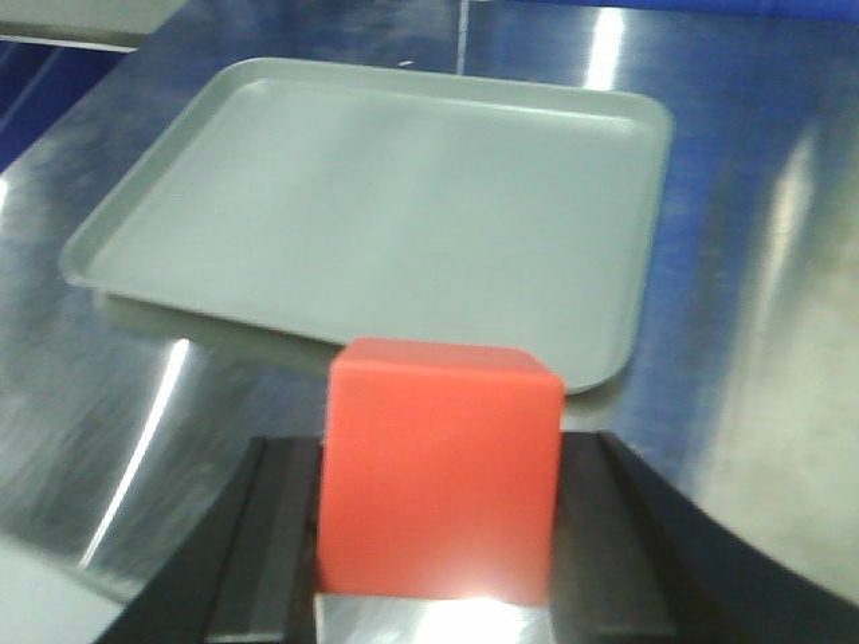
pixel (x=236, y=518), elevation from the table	20.1 centimeters.
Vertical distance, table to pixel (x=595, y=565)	19.6 centimeters.
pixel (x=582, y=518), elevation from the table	19.3 centimeters.
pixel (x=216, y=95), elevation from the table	1.7 centimeters.
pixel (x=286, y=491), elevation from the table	19.6 centimeters.
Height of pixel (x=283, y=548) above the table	20.2 centimeters.
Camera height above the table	28.5 centimeters.
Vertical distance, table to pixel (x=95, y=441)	0.0 centimeters.
